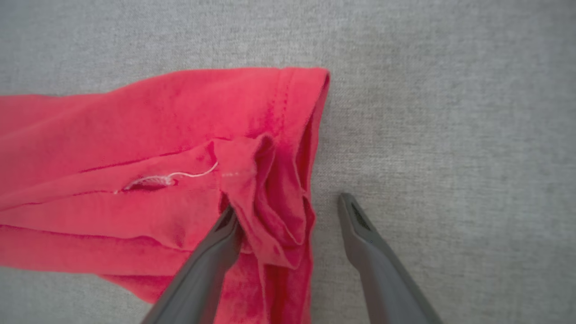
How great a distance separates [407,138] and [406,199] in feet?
0.082

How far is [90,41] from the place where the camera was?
136 mm

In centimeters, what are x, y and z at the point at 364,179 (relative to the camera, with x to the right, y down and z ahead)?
(3.2, 0.8, 9.3)

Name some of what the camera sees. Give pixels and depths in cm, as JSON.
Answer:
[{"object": "garment", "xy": [135, 121], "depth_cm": 10.4}]

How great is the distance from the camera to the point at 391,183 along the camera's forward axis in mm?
90

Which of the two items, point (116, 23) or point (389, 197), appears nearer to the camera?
point (389, 197)

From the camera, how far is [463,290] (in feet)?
0.271

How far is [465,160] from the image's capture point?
3.39 inches

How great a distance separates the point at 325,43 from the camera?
103 millimetres

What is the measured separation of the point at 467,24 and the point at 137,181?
0.542 ft

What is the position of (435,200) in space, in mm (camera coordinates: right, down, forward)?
(59, 16, 87)

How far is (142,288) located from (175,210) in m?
0.048

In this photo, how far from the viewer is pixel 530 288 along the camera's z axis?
0.078m

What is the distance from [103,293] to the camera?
0.121 metres

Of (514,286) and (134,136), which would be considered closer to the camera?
(514,286)

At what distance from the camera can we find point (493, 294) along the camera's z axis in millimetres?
81

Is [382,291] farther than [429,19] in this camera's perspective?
No
